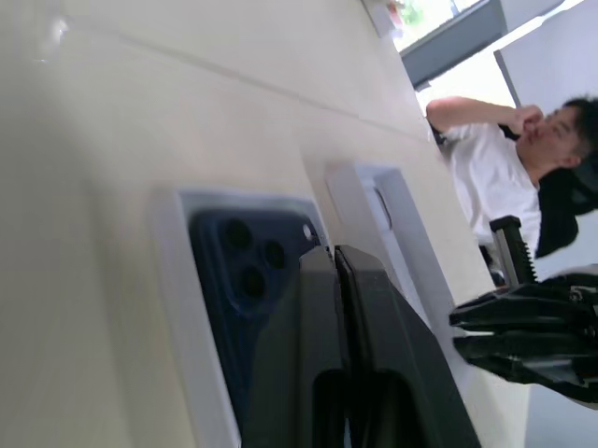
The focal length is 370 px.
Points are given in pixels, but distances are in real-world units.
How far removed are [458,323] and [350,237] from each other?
0.09 meters

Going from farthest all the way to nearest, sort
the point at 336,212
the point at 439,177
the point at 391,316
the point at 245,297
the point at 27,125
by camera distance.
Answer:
the point at 439,177, the point at 336,212, the point at 245,297, the point at 27,125, the point at 391,316

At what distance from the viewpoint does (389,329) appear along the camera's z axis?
0.07 metres

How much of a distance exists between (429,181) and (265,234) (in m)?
0.37

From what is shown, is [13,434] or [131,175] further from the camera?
[131,175]

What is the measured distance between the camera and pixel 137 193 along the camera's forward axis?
0.13m

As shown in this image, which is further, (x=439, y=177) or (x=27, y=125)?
(x=439, y=177)

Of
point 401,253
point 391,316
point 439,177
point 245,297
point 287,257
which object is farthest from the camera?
point 439,177

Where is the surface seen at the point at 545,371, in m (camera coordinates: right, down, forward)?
(0.116, 0.069, 0.171)

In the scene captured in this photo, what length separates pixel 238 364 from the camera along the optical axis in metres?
0.13

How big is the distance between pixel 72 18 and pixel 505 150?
1.08 metres

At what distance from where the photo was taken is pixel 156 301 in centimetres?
12.5

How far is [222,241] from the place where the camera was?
5.73 inches

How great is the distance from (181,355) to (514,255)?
0.825ft

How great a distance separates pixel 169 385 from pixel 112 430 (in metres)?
0.02

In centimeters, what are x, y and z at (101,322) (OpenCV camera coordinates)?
(-6.0, 2.9, 11.0)

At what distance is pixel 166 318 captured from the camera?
125 mm

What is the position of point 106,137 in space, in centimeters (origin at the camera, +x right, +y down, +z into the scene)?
(-7.0, -3.2, 13.3)

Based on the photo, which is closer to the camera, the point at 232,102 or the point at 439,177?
the point at 232,102

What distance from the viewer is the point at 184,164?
155mm

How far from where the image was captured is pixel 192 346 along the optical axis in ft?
0.42

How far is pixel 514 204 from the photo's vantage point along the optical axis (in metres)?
0.99

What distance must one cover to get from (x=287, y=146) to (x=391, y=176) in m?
0.12
